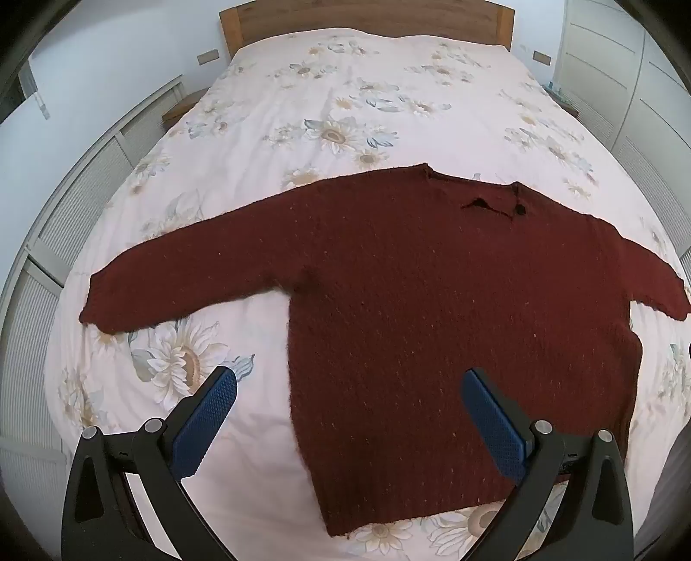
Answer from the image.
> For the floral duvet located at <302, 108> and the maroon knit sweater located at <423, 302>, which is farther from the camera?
The floral duvet.
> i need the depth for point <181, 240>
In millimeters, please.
Maybe 272mm.
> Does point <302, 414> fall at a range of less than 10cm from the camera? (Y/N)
N
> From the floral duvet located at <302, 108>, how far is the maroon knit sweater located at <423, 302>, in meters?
Roughly 0.493m.
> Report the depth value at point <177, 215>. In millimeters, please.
Looks like 306mm.
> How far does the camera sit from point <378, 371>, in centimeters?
That's 19.4cm.
